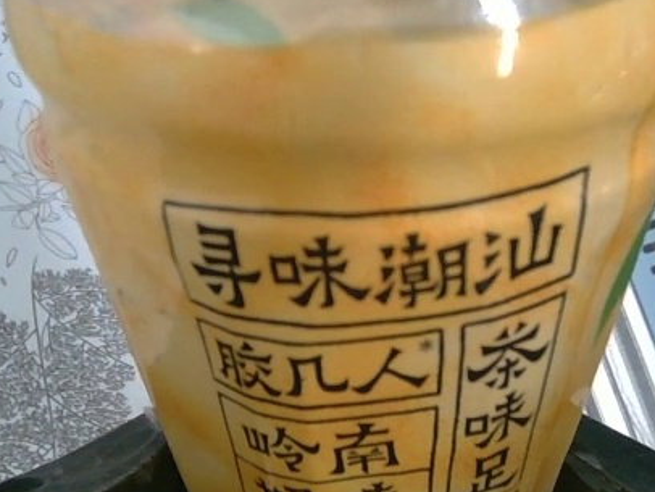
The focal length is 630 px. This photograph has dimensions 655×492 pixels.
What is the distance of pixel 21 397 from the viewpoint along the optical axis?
27.8 centimetres

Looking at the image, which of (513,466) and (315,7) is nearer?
(315,7)

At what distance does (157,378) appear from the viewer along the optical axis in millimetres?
67

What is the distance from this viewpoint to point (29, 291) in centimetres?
28.9

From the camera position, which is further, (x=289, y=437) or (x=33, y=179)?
(x=33, y=179)

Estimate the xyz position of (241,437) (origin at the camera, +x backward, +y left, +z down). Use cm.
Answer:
(-6.3, 0.9, 1.9)

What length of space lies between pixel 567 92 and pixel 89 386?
0.275 meters

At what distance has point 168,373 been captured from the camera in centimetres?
6.4

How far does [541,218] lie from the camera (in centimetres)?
5.1

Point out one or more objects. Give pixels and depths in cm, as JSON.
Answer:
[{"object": "printed label", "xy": [373, 387], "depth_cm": 5.7}]

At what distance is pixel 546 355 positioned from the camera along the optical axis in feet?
0.197

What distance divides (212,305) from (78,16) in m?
0.024

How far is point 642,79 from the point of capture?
0.160 feet

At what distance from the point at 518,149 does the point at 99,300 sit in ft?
0.891

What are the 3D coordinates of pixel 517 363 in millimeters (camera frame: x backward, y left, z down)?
(-59, -18, 11)

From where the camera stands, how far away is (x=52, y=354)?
283 mm

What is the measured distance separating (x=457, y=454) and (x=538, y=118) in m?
0.036

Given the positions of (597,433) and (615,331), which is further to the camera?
(615,331)
